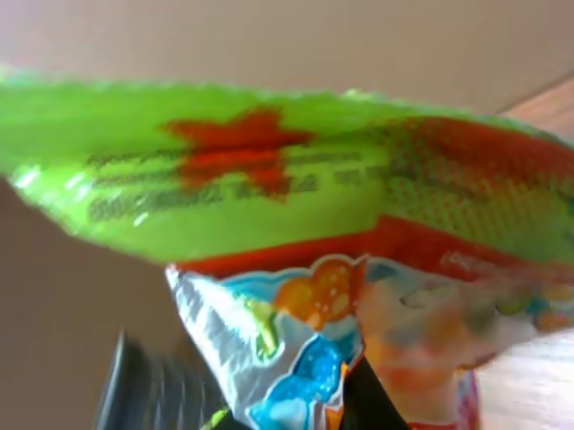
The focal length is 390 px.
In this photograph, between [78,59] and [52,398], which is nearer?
[78,59]

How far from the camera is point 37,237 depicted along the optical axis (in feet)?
2.498

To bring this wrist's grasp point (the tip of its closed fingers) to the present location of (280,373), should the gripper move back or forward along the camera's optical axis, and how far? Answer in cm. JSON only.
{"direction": "back", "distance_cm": 2.4}

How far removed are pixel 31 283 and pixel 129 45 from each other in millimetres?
545

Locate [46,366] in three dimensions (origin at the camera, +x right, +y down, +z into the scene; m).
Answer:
(-0.429, 0.271, 0.726)

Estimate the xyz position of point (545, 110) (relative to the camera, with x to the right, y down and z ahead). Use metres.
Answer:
(0.237, -0.096, 0.334)

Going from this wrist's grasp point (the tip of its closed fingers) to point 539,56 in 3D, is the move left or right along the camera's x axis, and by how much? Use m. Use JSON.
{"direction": "right", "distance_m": 0.202}

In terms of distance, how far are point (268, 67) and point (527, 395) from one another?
370 mm

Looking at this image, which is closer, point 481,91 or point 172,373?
point 481,91

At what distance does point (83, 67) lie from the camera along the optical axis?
1.513ft

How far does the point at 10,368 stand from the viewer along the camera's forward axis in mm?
707

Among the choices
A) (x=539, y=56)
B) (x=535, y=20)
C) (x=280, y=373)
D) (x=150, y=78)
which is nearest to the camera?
(x=280, y=373)

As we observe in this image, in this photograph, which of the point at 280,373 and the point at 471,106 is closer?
the point at 280,373

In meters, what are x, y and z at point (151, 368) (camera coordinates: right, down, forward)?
(-0.145, 0.165, 0.429)

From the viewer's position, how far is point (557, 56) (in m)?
0.298

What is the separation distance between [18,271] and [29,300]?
5.6cm

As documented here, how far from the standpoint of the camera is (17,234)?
0.750 m

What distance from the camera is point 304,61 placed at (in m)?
0.376

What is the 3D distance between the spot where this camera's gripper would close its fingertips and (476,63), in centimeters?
32.9

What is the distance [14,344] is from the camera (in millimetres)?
716

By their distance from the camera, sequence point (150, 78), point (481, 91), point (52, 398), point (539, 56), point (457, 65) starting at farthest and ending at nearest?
point (52, 398)
point (150, 78)
point (481, 91)
point (457, 65)
point (539, 56)

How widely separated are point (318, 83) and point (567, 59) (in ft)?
0.730

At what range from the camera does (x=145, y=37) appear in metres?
0.388

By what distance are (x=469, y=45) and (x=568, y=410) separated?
286 mm

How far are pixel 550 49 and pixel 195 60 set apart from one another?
328 millimetres

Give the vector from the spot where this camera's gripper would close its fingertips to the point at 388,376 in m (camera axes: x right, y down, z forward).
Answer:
(0.022, 0.013, 0.017)

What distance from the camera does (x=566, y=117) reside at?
0.313 m
